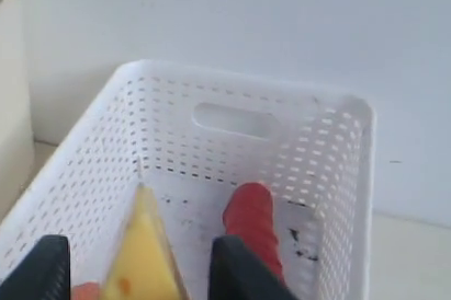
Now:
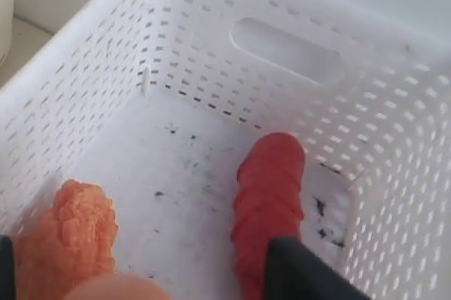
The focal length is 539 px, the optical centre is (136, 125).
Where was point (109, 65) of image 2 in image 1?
[107, 157]
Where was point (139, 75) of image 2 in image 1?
[134, 163]
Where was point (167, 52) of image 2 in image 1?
[151, 141]
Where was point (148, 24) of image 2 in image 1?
[131, 123]
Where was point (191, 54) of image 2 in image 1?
[169, 138]
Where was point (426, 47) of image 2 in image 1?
[327, 96]
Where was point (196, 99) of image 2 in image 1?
[182, 172]
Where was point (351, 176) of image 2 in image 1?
[313, 205]
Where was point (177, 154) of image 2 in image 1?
[175, 217]
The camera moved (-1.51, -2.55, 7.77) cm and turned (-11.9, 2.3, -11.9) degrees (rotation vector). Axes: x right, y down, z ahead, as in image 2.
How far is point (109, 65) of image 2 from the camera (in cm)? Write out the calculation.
Same point in image 1: (107, 157)
Lens distortion: small
Corrected for the turn = (107, 157) rotated by (11.9, -2.3, 11.9) degrees = (91, 36)
Parallax in y = 36 - 65 = -29 px
Pixels from centre = 36 - 125 = -89 px
Depth = (focal length * move down - pixels from centre * move ahead) / parallax = (539 * (-2.55) - (-89) * 7.77) / (-29) = (-1374.45 - (-691.53)) / (-29) = -682.92 / (-29) = 23.5 cm
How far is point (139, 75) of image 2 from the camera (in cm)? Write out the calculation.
Same point in image 1: (134, 163)
Lens distortion: small
Corrected for the turn = (134, 163) rotated by (11.9, -2.3, 11.9) degrees = (116, 48)
Parallax in y = 48 - 75 = -27 px
Pixels from centre = 48 - 125 = -77 px
Depth = (focal length * move down - pixels from centre * move ahead) / parallax = (539 * (-2.55) - (-77) * 7.77) / (-27) = (-1374.45 - (-598.29)) / (-27) = -776.16 / (-27) = 28.7 cm
